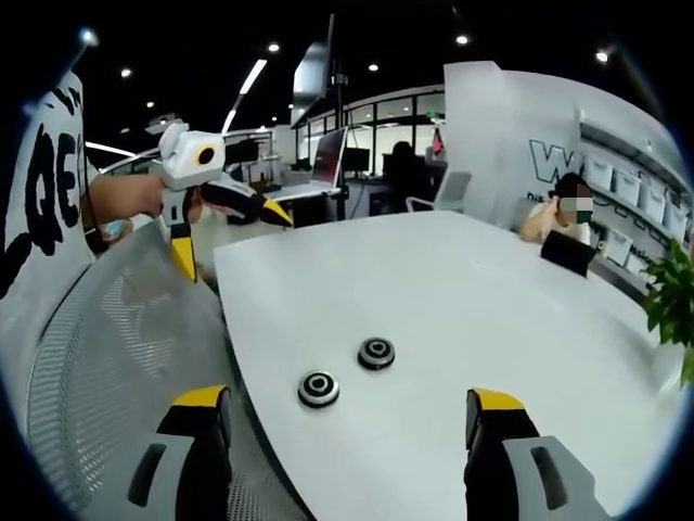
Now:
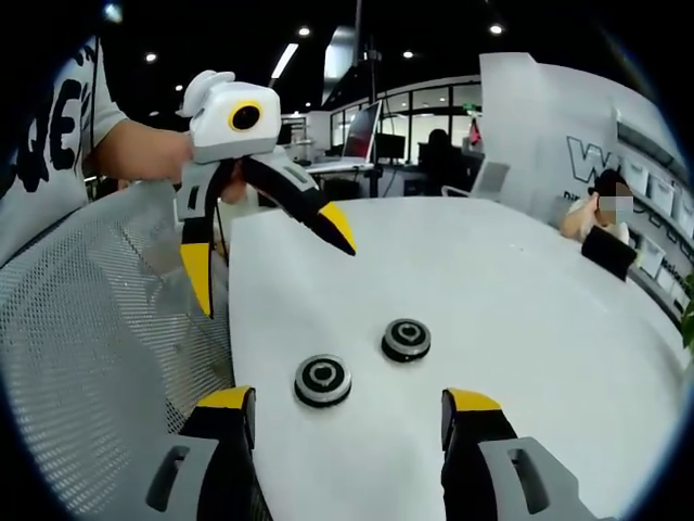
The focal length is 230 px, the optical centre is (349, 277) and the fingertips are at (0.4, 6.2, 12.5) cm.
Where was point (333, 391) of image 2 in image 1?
[327, 395]
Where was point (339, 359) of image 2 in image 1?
[328, 372]
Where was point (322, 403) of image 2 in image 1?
[319, 404]
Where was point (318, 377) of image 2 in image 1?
[315, 386]
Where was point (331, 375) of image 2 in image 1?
[324, 384]
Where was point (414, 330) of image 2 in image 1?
[382, 346]
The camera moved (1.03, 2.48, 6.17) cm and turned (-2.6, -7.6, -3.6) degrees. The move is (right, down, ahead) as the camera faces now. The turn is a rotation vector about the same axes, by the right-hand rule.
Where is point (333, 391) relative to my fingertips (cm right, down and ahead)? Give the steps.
Same point in image 1: (327, 395)
Lens distortion: too large to triangulate
Estimated depth ≈ 14.7 cm
Right of the camera ≈ -1.1 cm
Down from the camera ≈ 8.0 cm
Offset = (right, down, depth) − fingertips = (-1.1, 8.0, 14.7) − (0.4, 6.2, 12.5) = (-1.5, 1.8, 2.2) cm
Between the fingers? no
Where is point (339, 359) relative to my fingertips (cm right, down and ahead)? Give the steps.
Same point in image 1: (328, 372)
Lens distortion: too large to triangulate
Estimated depth ≈ 17.3 cm
Right of the camera ≈ -0.7 cm
Down from the camera ≈ 6.5 cm
Offset = (right, down, depth) − fingertips = (-0.7, 6.5, 17.3) − (0.4, 6.2, 12.5) = (-1.1, 0.3, 4.8) cm
Between the fingers? no
